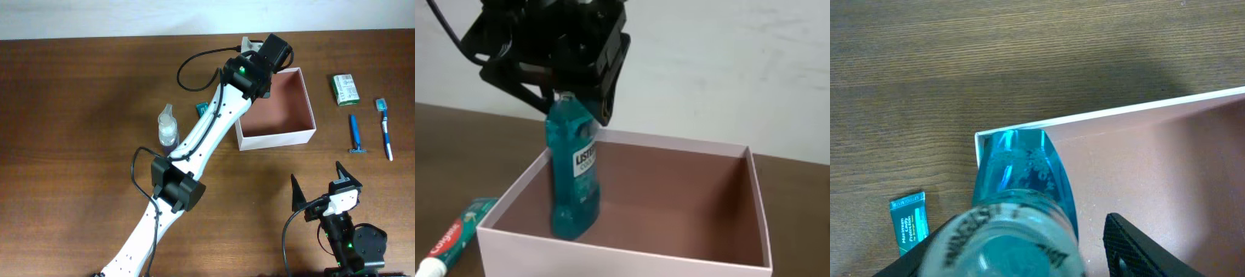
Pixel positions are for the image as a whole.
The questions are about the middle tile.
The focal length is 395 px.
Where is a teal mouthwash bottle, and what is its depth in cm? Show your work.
Position in the image: (573, 180)
Endpoints: (551, 168), (596, 165)
Apparent span = √((596 - 551)² + (168 - 165)²) = 45 px
Real span ≈ 4.3 cm
Distance from the camera = focal length · real span / apparent span = 395 · 4.3 / 45 = 37.7 cm
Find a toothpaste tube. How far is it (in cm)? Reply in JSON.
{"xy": [455, 243], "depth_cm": 35.7}
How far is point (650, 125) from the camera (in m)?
0.640
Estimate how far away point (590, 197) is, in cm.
38.9
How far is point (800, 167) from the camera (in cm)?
58.3
